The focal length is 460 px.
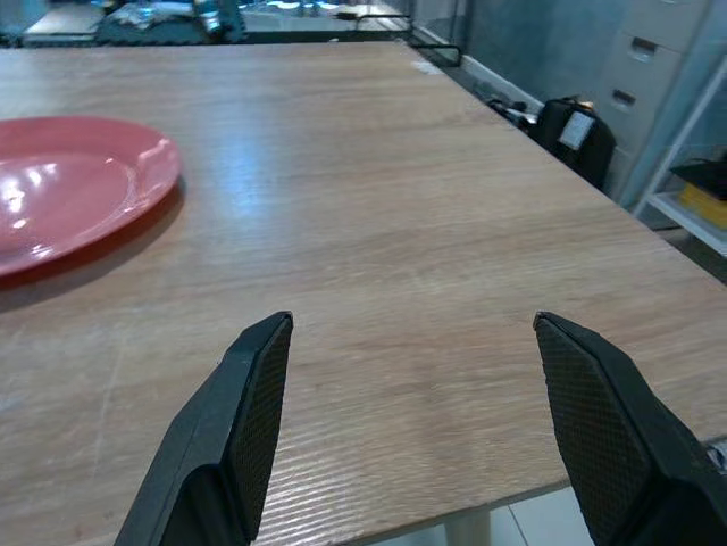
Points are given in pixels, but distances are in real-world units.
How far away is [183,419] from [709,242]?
1.40m

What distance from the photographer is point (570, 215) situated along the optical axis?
1.095 ft

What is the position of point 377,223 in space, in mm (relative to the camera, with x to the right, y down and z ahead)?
(10, -27, 312)

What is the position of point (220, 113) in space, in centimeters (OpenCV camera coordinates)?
(-13.9, -14.8, 45.6)

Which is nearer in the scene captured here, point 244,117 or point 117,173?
point 117,173

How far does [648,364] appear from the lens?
0.23m

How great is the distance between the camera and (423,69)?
0.62 m

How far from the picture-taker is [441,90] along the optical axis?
21.81 inches

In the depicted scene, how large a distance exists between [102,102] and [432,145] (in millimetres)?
331

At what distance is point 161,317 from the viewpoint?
234mm

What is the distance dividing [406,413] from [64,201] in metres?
0.26

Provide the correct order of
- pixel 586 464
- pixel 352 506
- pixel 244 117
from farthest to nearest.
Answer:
pixel 244 117 → pixel 352 506 → pixel 586 464

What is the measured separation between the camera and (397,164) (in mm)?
387

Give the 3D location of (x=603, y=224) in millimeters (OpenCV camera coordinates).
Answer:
(170, -28, 325)

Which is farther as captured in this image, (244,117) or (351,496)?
(244,117)

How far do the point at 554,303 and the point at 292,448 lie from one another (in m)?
0.16

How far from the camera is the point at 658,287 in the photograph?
27.1 centimetres

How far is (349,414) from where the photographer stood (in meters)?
0.20

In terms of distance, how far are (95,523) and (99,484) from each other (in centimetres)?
1.4

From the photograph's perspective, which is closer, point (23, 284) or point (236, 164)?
point (23, 284)

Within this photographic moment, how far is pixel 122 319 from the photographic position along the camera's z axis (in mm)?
232

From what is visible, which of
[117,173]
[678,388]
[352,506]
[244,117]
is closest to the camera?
[352,506]

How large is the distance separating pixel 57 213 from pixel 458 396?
0.27 meters
